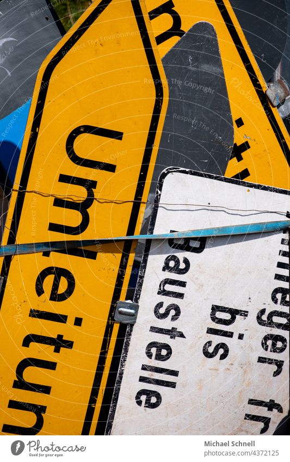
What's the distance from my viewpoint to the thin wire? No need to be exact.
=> About 1.7 metres
